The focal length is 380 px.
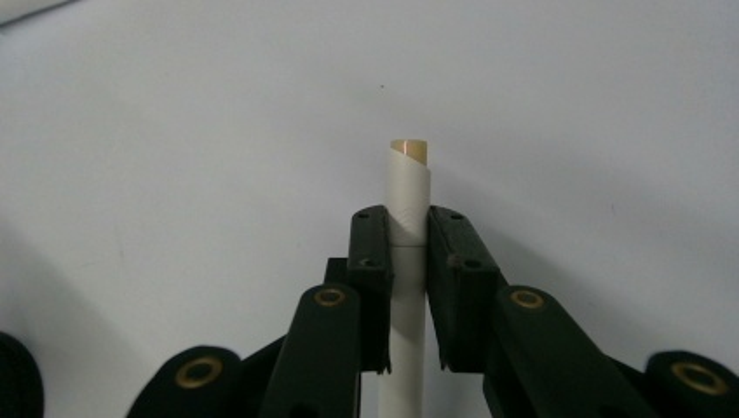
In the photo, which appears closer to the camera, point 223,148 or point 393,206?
point 393,206

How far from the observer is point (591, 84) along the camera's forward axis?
0.523 feet

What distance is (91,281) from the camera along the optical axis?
17.0cm

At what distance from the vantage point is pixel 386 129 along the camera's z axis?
16.9 centimetres

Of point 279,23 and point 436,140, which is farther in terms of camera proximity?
point 279,23

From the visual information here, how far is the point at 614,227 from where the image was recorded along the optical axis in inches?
5.57

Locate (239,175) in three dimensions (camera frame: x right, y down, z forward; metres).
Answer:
(-0.059, -0.016, 0.174)

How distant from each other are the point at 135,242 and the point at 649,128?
226mm

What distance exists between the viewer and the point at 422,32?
18.1 centimetres

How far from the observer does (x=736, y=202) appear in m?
0.14

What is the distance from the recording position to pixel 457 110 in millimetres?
166

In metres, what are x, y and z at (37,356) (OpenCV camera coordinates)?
(-0.144, 0.064, 0.164)

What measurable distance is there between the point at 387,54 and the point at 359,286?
13.9 centimetres

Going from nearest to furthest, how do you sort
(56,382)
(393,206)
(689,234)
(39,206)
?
(393,206) < (689,234) < (56,382) < (39,206)

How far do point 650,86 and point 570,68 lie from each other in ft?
0.10

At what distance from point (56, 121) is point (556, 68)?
0.25 metres

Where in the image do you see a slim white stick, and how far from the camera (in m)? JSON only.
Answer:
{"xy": [406, 197], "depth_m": 0.096}

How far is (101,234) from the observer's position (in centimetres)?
17.7
